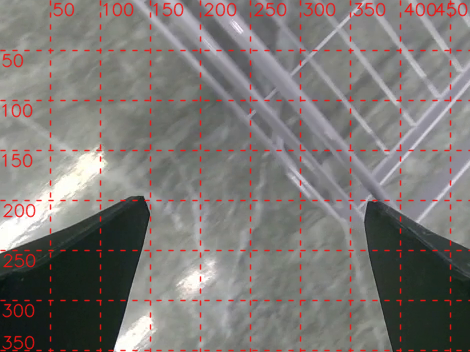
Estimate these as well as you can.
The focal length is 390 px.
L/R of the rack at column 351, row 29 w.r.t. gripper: right
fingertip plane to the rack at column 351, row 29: 17.9 centimeters
